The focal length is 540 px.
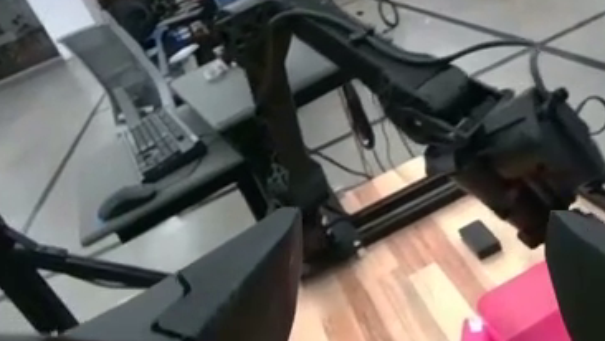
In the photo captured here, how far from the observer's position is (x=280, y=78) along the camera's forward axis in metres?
0.663

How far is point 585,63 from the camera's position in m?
3.032

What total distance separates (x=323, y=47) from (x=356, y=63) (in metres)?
0.045

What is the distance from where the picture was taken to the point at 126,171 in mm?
1337

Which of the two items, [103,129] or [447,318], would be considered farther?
[103,129]

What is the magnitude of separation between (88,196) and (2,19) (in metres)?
4.962

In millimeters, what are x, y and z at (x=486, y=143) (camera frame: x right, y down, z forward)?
(163, -24, 456)

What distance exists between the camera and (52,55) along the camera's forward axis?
562.9 centimetres

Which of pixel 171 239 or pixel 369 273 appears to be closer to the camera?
pixel 369 273

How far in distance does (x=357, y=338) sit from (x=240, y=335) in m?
0.647

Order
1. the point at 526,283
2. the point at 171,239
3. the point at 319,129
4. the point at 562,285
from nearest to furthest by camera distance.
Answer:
the point at 562,285 → the point at 526,283 → the point at 171,239 → the point at 319,129

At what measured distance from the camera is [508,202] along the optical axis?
0.482m

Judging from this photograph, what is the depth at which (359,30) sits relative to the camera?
0.526 m

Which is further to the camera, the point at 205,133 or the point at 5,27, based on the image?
the point at 5,27

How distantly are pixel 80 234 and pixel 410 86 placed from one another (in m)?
0.873

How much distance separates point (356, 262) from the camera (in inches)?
32.32

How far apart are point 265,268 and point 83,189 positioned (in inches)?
53.73

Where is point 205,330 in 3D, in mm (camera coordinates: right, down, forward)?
(-11, 18, 64)

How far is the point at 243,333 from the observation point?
76 mm

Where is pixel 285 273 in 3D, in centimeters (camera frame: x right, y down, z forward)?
(-0.3, 1.7, 9.3)

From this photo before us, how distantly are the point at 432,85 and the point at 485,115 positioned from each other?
56mm

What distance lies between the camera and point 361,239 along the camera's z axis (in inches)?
33.30

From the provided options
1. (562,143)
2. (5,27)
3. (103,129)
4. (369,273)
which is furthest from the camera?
(5,27)
